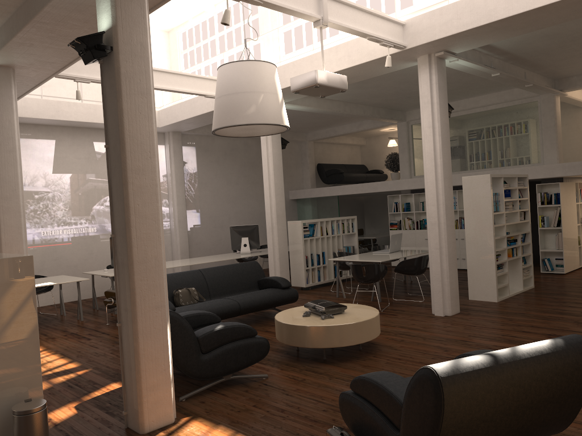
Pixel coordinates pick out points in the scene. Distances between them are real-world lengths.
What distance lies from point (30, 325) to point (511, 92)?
46.1 ft

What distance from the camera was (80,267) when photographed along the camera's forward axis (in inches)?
573

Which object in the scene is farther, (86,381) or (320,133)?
(320,133)

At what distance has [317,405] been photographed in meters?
5.68

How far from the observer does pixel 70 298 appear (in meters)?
14.3

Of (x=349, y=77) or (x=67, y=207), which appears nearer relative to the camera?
(x=349, y=77)

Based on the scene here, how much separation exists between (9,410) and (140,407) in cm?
130

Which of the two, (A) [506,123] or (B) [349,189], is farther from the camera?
(B) [349,189]

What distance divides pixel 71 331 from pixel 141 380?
6.03 meters

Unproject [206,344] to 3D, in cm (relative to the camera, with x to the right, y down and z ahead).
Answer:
(-104, 155, 616)

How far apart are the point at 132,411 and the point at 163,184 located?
11921mm

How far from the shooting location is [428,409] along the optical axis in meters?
3.31

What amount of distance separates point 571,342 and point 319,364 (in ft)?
13.0

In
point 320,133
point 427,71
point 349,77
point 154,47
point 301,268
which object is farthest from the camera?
point 320,133

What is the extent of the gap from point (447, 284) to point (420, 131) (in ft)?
28.8

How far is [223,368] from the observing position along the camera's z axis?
6.26 metres

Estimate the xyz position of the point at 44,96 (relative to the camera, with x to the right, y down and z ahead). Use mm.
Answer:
(-6864, -3373, 14009)

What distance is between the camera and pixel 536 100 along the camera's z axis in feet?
47.2

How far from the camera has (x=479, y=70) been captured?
10.7 metres

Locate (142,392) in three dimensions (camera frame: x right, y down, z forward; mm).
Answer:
(-1525, 1800, 5192)

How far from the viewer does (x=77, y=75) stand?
31.8 feet

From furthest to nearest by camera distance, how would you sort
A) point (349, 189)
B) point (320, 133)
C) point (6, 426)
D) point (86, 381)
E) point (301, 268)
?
1. point (320, 133)
2. point (349, 189)
3. point (301, 268)
4. point (86, 381)
5. point (6, 426)

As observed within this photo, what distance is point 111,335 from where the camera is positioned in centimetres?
980
